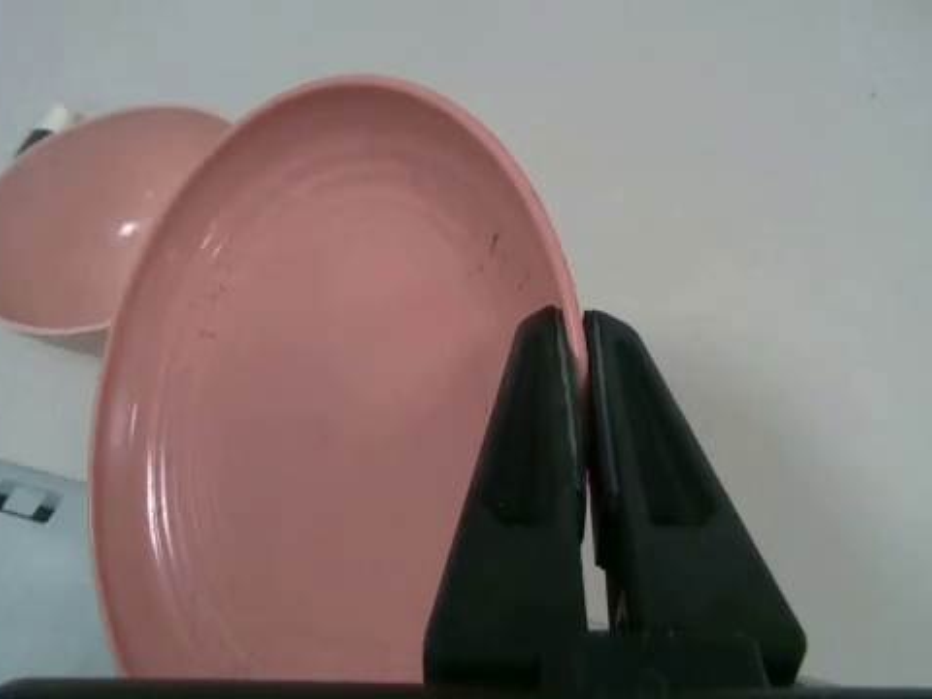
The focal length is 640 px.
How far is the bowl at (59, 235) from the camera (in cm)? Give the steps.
True size: about 13.2 cm
Endpoints: (7, 322), (136, 110)
Apparent size = sqrt((136 - 7)^2 + (322 - 110)^2) = 248 px
Distance from the camera = focal length * true size / apparent size = 640 * 13.2 / 248 = 34.1 cm
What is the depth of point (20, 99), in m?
0.510
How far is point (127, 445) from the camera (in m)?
0.195
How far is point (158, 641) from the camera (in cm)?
17.2
